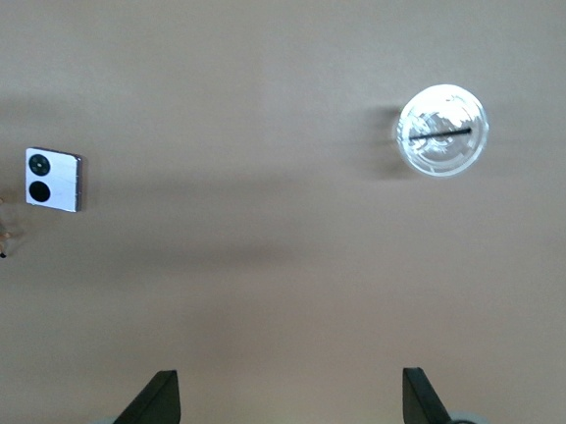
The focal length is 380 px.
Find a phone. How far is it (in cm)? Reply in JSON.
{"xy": [52, 180], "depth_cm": 56.1}
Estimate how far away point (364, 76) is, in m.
0.528
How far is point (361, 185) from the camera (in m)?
0.568
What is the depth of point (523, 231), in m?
0.581
